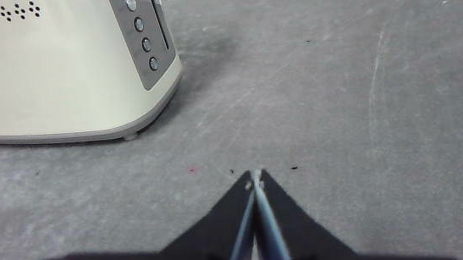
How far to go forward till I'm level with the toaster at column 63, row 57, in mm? Around 209 millimetres.
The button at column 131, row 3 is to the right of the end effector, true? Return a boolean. False
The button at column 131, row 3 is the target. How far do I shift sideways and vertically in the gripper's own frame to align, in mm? Left by 112 millimetres, up by 33 millimetres.
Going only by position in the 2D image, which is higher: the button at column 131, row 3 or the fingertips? The button at column 131, row 3.
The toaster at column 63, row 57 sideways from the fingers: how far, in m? Left by 0.160 metres.
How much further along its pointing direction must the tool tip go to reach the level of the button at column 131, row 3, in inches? Around 9.9 inches.
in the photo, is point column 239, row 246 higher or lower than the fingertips Lower.
